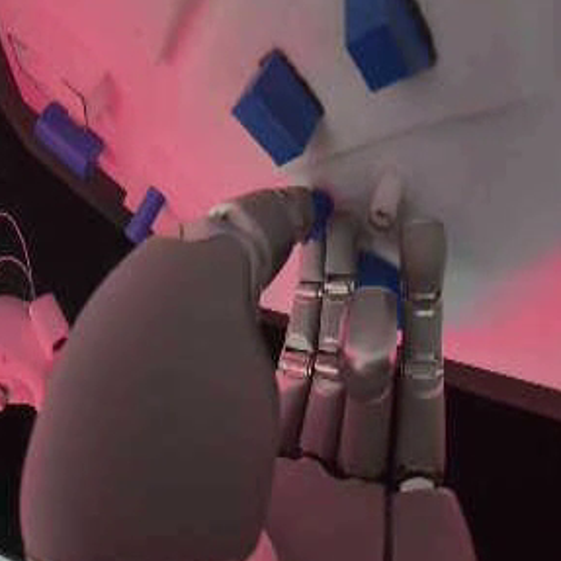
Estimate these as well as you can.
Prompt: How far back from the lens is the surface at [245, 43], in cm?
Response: Approximately 7.2 centimeters.

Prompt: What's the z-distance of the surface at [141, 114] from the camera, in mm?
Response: Approximately 133 millimeters.

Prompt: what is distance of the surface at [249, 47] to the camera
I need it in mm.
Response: Approximately 73 millimeters.

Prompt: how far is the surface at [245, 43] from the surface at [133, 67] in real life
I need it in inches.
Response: Approximately 2.8 inches.

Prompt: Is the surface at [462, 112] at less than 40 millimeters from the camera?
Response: No.

